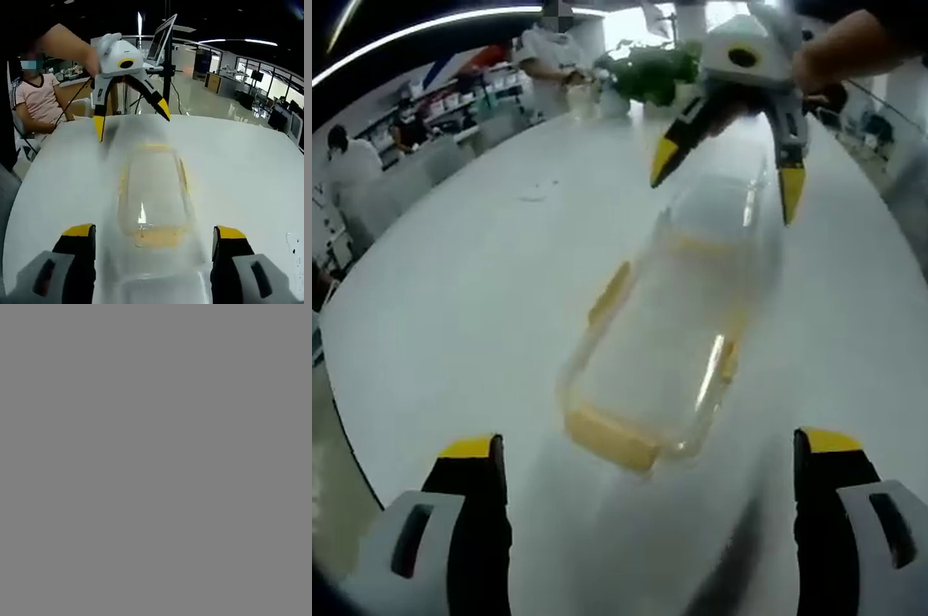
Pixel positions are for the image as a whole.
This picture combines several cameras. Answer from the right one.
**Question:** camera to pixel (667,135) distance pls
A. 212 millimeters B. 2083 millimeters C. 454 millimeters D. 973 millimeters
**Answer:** A

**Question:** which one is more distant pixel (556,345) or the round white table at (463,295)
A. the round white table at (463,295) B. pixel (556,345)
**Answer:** A

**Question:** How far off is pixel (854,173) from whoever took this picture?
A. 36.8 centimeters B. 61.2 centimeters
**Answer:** A

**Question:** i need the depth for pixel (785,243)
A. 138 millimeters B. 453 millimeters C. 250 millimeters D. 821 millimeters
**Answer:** C

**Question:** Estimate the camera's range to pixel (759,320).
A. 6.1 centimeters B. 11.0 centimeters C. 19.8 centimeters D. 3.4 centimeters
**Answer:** C

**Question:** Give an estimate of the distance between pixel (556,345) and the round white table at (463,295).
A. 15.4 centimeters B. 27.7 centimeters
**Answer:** A

